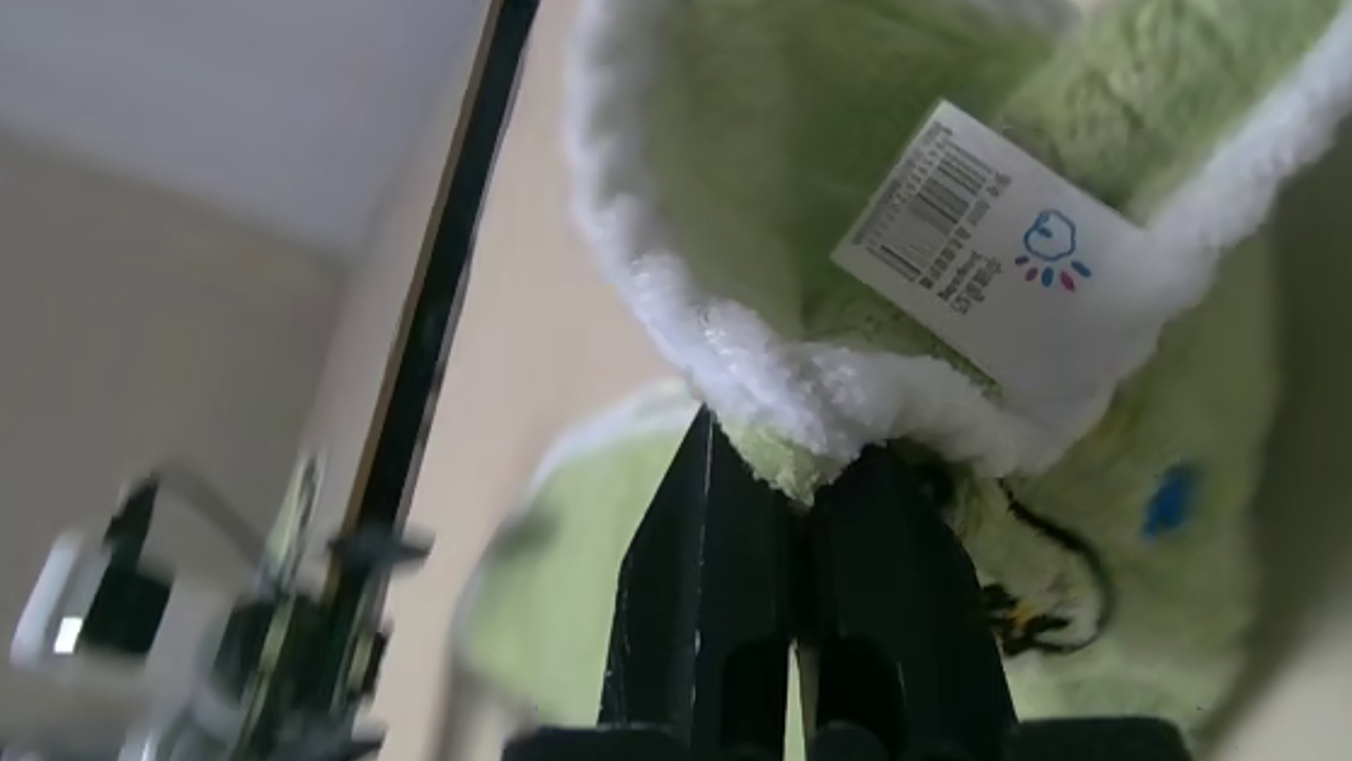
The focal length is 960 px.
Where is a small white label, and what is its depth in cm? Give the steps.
Location: (975, 238)
Opposite edges: (885, 183), (1130, 357)
Apparent size = √((1130 - 885)² + (357 - 183)²) = 301 px
Actual size ≈ 3.7 cm
Depth = focal length · actual size / apparent size = 960 · 3.7 / 301 = 11.8 cm
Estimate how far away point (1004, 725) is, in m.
0.07
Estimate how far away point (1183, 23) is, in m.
0.12
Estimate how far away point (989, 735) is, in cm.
7.3
